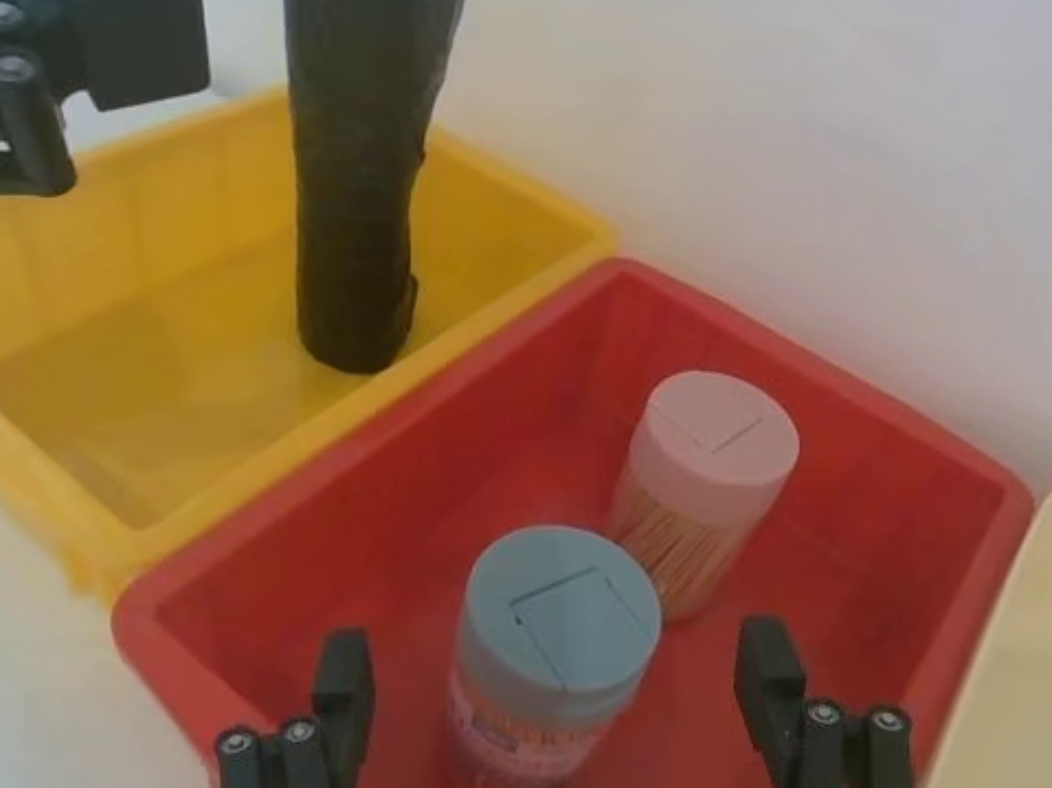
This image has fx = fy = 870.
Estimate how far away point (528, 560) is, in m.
0.218
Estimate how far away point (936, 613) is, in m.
0.263
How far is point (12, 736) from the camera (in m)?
0.255
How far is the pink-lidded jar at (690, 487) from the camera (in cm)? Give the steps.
Physical size ≈ 4.6 cm
Edge pixels: (630, 447), (752, 529)
Size in the image = √((752 − 630)² + (529 − 447)²) = 147 px
Depth = focal length × physical size ÷ size in the image = 870 × 4.6 ÷ 147 = 27.2 cm
